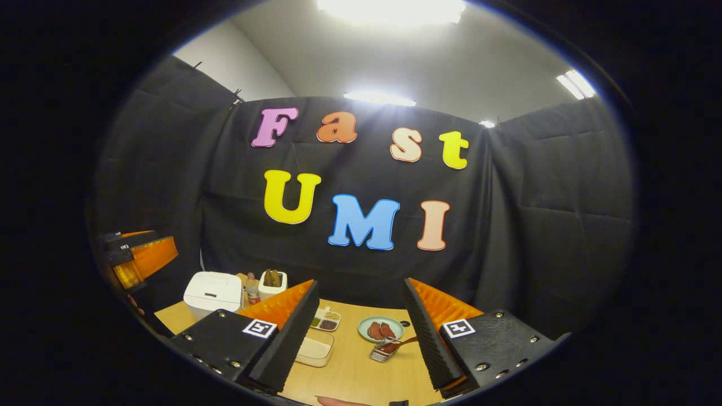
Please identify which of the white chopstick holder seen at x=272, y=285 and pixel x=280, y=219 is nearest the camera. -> The white chopstick holder seen at x=272, y=285 is nearer the lens.
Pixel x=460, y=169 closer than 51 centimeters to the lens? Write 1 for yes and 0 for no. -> 0
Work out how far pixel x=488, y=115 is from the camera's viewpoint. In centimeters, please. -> Close to 225.5 centimeters.
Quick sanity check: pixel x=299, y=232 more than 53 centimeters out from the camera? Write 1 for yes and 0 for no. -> 1
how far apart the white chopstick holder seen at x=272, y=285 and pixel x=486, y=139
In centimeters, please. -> My estimate is 150.1 centimeters.
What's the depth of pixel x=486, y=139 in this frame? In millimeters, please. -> 912 millimeters from the camera.
